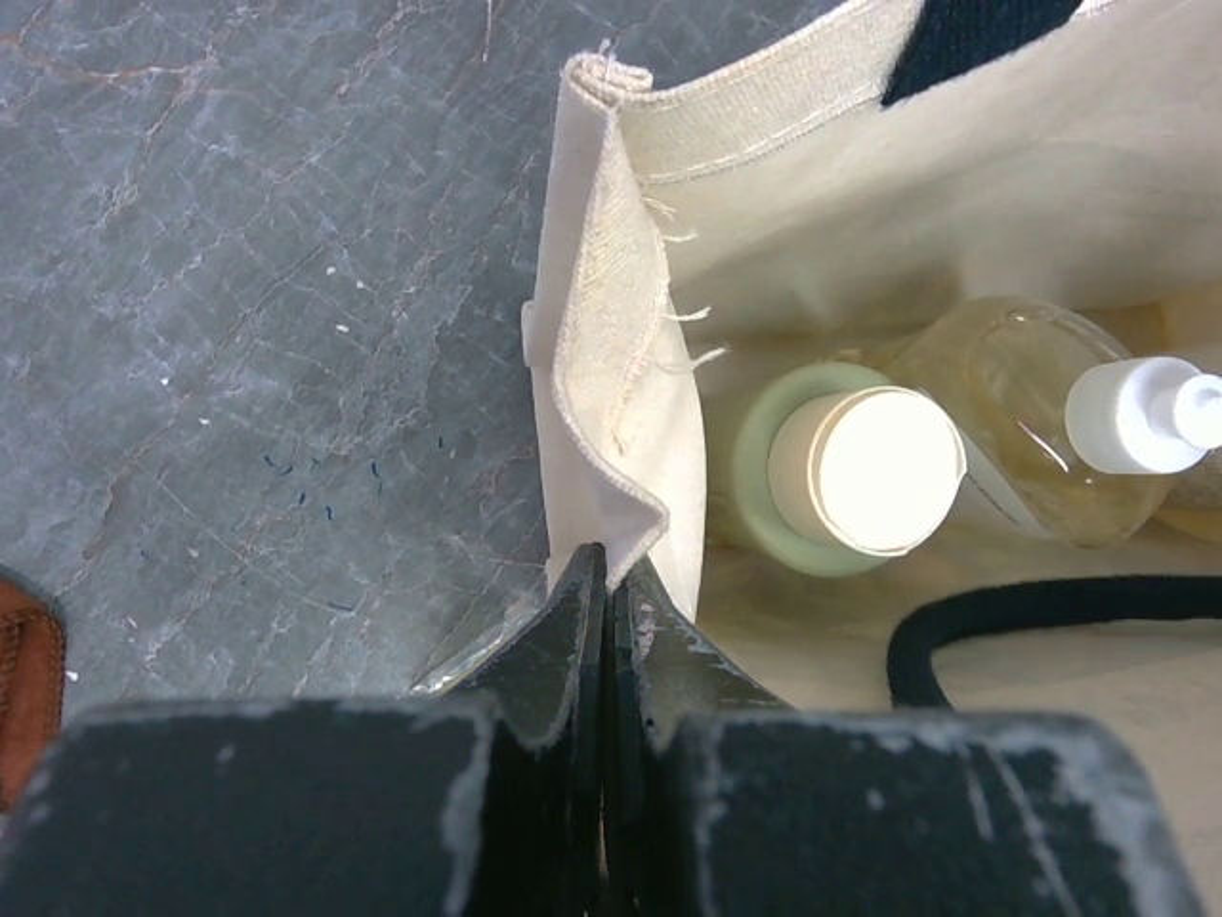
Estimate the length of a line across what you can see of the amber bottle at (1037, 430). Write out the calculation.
Physical span ≈ 6.9 cm
Opposite edges: (998, 522), (1086, 319)
Span in pixels = √((1086 − 998)² + (522 − 319)²) = 221 px
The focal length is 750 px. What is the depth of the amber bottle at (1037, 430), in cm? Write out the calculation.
Depth = focal length × physical span / span in pixels = 750 × 6.9 / 221 = 23.4 cm
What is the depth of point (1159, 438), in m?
0.185
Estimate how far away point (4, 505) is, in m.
0.317
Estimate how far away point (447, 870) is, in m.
0.029
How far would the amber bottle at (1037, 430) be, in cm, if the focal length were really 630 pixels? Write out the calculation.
Depth = focal length × physical span / span in pixels = 630 × 6.9 / 221 = 19.7 cm
